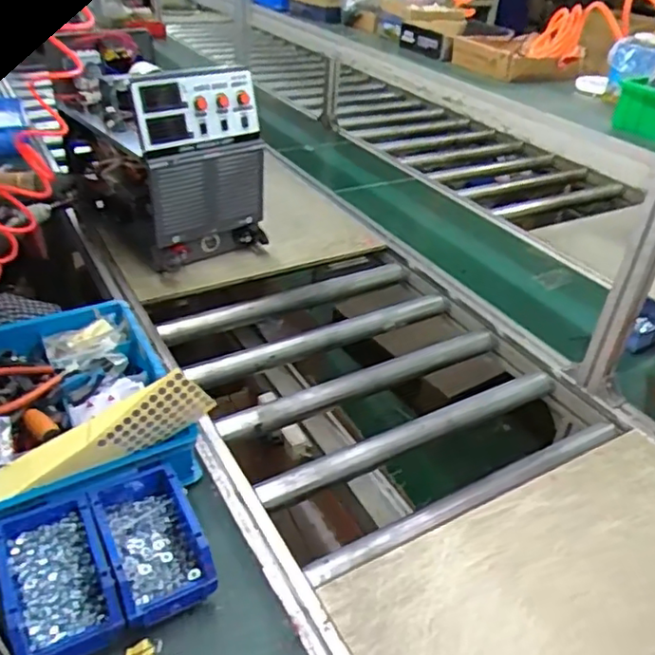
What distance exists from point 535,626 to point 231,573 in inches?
14.21

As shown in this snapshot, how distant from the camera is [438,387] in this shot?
6.543ft

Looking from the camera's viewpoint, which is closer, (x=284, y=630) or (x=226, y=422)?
(x=284, y=630)

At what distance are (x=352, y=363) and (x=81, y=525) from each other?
26.80 inches

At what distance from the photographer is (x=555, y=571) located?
2.533ft

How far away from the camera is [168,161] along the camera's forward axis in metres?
1.097

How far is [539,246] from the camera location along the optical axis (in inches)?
61.41

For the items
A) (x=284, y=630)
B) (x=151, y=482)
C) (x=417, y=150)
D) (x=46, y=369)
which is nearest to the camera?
(x=284, y=630)

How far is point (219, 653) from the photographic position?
65.6 centimetres

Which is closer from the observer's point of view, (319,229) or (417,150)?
(319,229)

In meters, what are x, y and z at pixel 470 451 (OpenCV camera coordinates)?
(0.454, 0.394, 1.948)

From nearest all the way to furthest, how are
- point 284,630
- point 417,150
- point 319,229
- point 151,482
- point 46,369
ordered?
point 284,630 < point 151,482 < point 46,369 < point 319,229 < point 417,150

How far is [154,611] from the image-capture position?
0.649 m

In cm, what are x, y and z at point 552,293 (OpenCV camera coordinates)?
(48.7, -7.3, 133.0)

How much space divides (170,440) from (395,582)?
325mm

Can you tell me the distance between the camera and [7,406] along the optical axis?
2.639 ft

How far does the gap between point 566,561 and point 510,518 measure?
8.4cm

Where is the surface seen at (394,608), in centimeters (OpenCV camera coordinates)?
(7.8, 32.7, 71.5)

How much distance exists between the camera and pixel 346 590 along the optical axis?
72.6 centimetres

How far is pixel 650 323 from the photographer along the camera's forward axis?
3.979ft

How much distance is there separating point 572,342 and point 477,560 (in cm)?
67.6

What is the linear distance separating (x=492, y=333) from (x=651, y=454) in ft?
1.187

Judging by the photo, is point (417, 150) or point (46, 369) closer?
point (46, 369)
